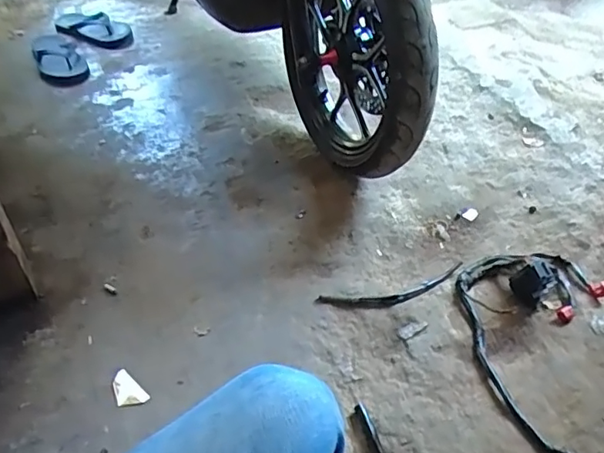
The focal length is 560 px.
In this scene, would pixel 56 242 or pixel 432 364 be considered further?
pixel 56 242

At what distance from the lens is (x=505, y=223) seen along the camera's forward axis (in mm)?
1124

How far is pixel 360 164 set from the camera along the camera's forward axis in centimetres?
108.2

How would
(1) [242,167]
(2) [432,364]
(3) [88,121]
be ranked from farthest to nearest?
(3) [88,121] → (1) [242,167] → (2) [432,364]

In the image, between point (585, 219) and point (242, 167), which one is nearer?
point (585, 219)

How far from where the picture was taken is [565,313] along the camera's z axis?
0.960m

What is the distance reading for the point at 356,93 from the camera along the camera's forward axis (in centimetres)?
116.1

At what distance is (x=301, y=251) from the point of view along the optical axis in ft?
3.513

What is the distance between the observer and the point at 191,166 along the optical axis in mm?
1243

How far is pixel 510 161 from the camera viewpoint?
1.256m

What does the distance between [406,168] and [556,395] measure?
0.552 meters

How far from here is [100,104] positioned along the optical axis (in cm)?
146.3

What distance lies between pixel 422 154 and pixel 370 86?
0.676 feet

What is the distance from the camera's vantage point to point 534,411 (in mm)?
841

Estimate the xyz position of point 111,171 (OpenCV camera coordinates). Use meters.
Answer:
(-0.423, -0.122, 1.246)

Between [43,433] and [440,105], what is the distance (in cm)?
110.6

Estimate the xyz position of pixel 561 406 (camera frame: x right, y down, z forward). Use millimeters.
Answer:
(385, 267, 843)

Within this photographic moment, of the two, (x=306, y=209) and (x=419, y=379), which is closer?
(x=419, y=379)

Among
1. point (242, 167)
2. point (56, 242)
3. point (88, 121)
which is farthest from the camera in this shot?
point (88, 121)

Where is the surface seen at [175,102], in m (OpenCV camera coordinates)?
(-0.316, -0.310, 1.405)

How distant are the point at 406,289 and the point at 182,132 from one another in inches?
25.84

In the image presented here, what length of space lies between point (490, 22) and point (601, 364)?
3.831ft

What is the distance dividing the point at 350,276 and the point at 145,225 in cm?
42.0
